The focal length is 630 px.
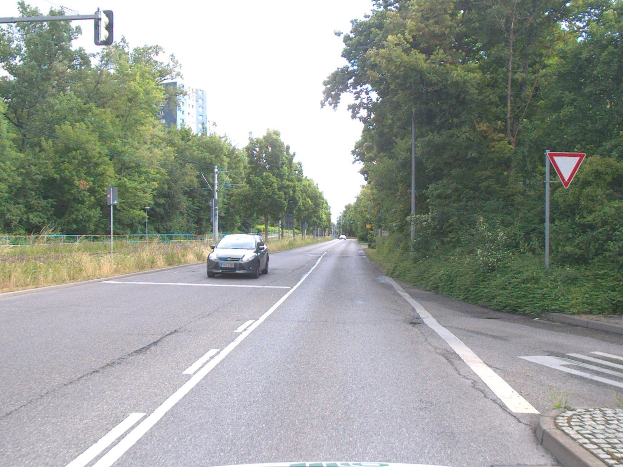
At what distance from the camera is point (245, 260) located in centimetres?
2149

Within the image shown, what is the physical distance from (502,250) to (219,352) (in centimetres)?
930

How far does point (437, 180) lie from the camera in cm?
2459

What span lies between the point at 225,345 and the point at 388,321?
156 inches

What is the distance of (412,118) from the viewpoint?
23785mm

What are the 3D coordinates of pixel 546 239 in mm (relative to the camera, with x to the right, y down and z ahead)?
(5735, 154, 15410)

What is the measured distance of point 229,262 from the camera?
21234mm

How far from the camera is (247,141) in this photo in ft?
193

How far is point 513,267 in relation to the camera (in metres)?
14.6

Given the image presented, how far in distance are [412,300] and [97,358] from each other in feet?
32.0

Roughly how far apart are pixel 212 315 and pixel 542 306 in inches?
254

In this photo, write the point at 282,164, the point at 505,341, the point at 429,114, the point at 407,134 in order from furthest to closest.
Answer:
1. the point at 282,164
2. the point at 407,134
3. the point at 429,114
4. the point at 505,341

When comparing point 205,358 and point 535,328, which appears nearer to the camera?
point 205,358

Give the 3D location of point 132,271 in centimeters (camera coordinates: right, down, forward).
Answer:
(-676, 136, 2371)

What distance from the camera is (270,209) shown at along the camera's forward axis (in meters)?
58.0

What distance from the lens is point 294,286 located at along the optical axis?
19.4 m

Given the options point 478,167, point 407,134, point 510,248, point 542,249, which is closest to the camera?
point 542,249

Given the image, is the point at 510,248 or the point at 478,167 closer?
the point at 510,248

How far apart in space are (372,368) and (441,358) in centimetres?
121

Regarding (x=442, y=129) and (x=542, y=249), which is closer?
(x=542, y=249)

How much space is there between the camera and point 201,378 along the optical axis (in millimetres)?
6796

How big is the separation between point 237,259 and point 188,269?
625 cm

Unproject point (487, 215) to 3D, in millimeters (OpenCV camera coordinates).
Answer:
(5070, -512, 18149)
